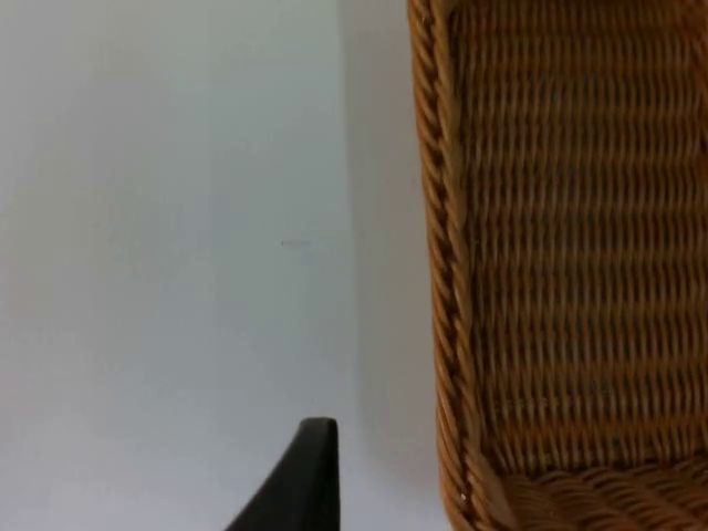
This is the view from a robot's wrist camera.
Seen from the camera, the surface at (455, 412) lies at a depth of 27 centimetres.
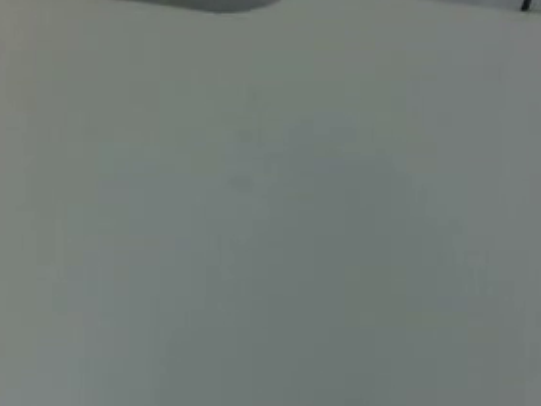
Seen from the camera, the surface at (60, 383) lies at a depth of 50 centimetres.
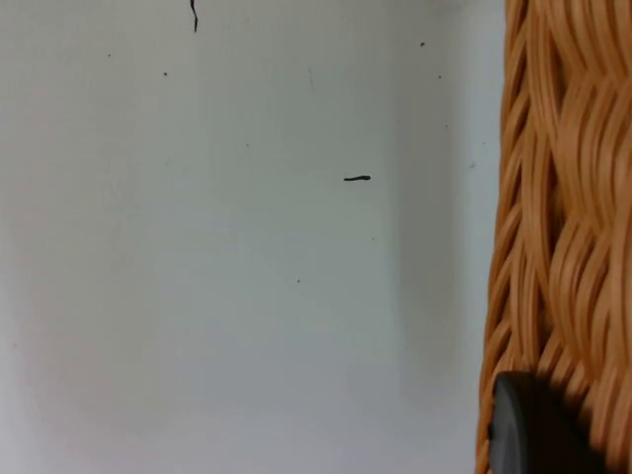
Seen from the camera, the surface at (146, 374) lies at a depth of 27 centimetres.
